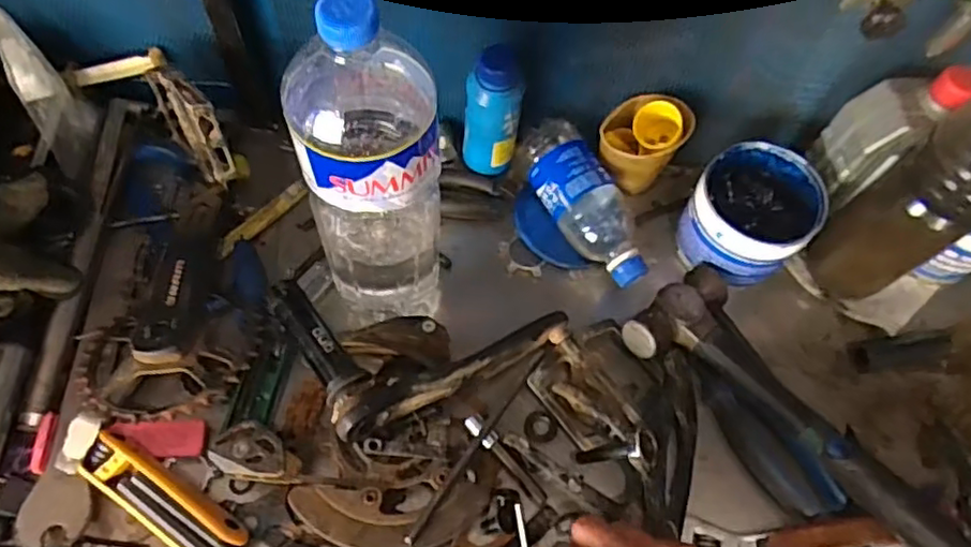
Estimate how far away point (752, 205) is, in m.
0.56
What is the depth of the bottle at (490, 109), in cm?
58.7
